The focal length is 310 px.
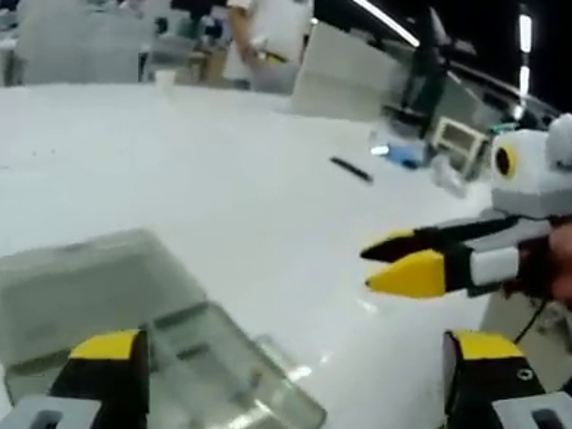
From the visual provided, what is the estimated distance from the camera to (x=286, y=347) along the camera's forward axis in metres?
0.253

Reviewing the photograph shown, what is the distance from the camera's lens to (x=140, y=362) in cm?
9.1

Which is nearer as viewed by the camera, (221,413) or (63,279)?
(221,413)

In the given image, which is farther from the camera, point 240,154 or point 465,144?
point 465,144

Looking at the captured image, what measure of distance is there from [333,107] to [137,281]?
1166mm

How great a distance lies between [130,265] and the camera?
249mm

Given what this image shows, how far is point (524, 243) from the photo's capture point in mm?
163

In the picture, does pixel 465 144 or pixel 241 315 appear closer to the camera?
pixel 241 315

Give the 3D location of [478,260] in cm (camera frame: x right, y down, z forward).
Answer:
(12.0, 3.0, 16.8)

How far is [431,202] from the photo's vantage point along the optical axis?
705mm

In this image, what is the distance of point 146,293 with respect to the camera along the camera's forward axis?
227 millimetres

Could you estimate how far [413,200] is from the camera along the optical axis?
67.2 cm

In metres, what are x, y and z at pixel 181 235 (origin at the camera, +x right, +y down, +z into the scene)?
(-0.119, 0.025, 0.345)

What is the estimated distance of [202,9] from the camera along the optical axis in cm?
328.7

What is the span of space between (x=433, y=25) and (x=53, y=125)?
2.028 meters

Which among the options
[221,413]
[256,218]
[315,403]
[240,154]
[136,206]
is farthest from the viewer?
[240,154]

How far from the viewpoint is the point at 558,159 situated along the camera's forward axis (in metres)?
0.155

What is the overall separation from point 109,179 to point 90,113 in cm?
34.5

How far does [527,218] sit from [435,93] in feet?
6.160

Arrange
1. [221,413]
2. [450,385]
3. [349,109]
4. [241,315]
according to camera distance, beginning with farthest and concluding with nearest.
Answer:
[349,109]
[241,315]
[221,413]
[450,385]

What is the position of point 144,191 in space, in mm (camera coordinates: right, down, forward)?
(-194, -30, 399)

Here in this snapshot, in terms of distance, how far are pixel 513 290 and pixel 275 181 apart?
0.415m

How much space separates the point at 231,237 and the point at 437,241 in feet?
0.762
